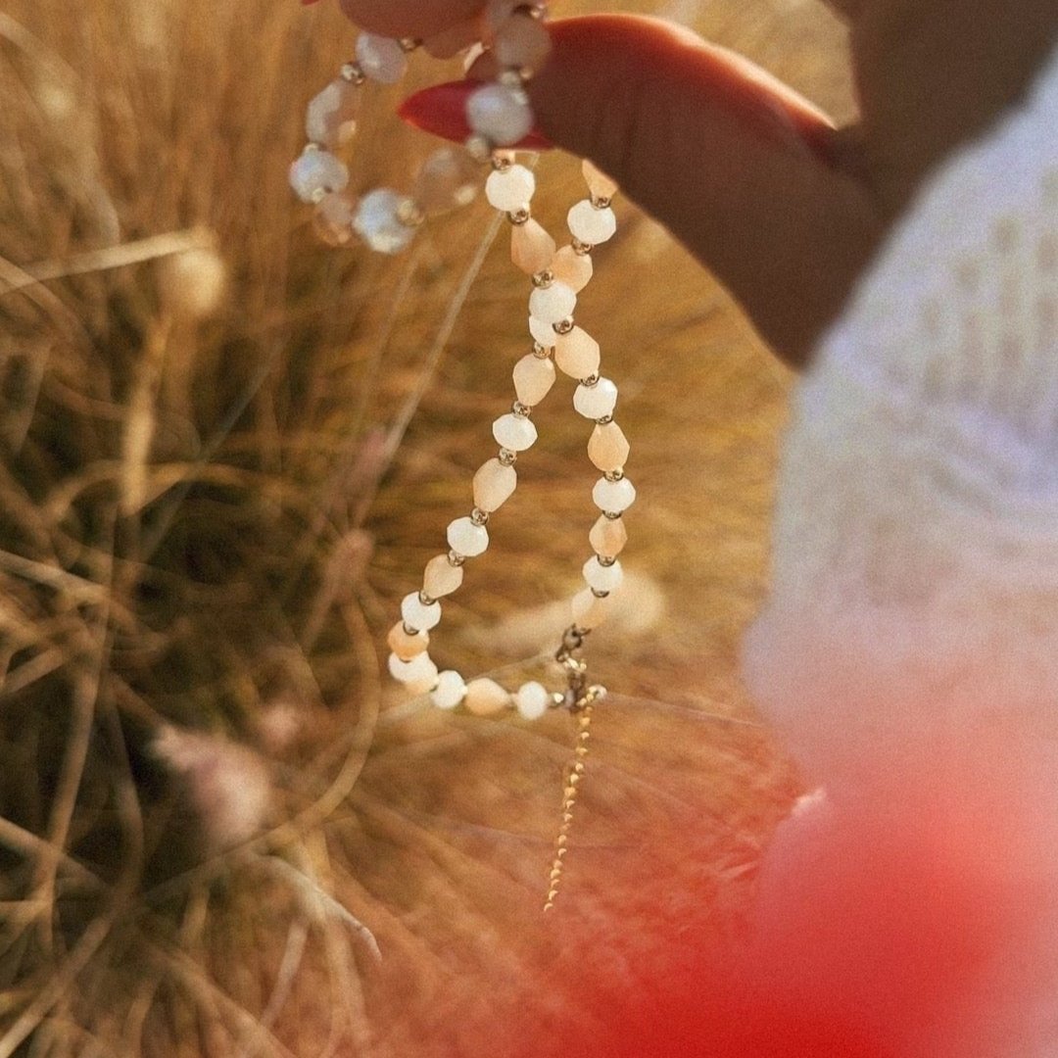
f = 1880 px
<question>What's the physical length of the gold chain in millimetres? Number only.</question>
<answer>53</answer>
<question>Estimate the faceted gemstone bead near [333, 115]'s real width, not how big it looks in the image. In millimetres, please. Number only.</question>
<answer>9</answer>
<question>Ranking the gold chain and the faceted gemstone bead near [333, 115] by distance from the camera, which comes out farther?</question>
<answer>gold chain</answer>
<question>depth of the strand of beads near [519, 437]
In millimetres, please. Number only.</question>
<answer>331</answer>
